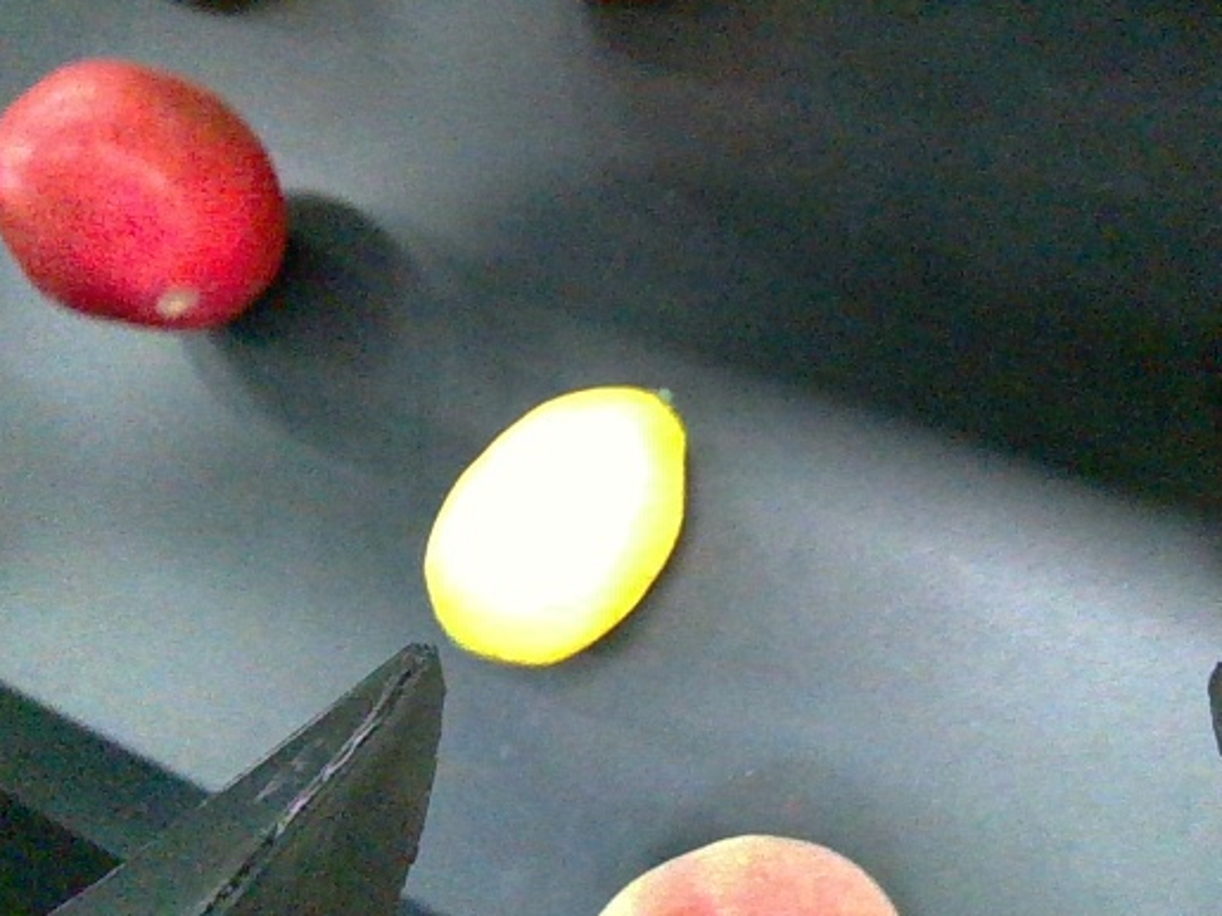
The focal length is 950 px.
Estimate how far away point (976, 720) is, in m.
0.249
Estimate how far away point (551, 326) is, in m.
0.304
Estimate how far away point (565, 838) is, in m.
0.258
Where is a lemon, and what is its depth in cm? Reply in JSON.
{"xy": [556, 530], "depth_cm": 23.6}
